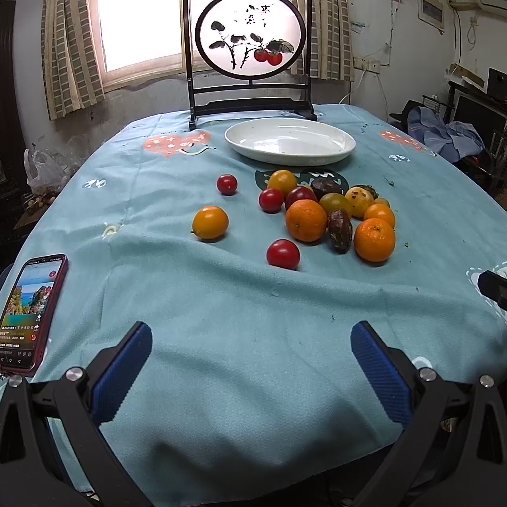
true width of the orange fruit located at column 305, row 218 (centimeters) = 4
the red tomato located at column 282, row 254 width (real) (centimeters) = 3
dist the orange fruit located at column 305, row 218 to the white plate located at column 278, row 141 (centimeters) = 31
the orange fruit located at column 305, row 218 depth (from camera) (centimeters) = 24
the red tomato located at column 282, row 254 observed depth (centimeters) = 22
